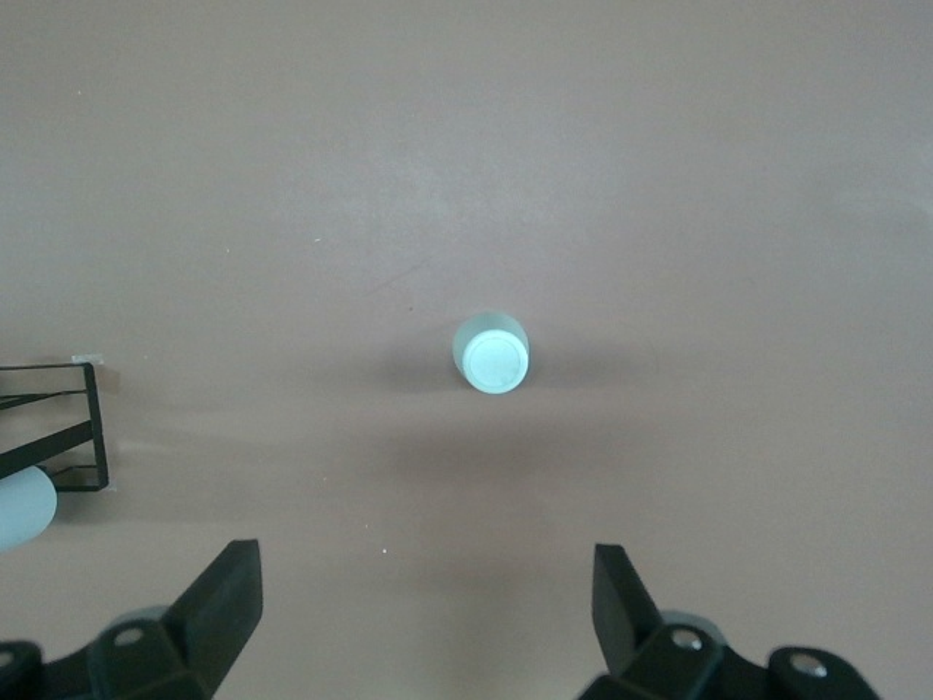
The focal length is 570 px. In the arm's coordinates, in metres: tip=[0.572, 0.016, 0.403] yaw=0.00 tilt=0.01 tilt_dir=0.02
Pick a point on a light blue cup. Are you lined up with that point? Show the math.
Light blue cup: pixel (490, 343)
Going straight down, the gripper lands at: (452, 364)
Error right in the picture ≈ 0.033 m
Error up in the picture ≈ 0.030 m
Picture right, in the arm's axes = (cos(yaw), sin(yaw)) = (cos(0.00), sin(0.00)) = (1.000, 0.000)
Picture up, in the arm's axes = (-sin(yaw), cos(yaw)) = (0.000, 1.000)
Move = error right * picture right + error up * picture up = 0.033 * (1.000, 0.000) + 0.030 * (0.000, 1.000) = (0.033, 0.030) m
New position = tip + move = (0.572, 0.016) + (0.033, 0.030) = (0.605, 0.046) m
Length of the move = sqrt(0.033^2 + 0.030^2) = 0.045 m
Lined up (within 0.02 m)? 0.045 >= 0.02, so no
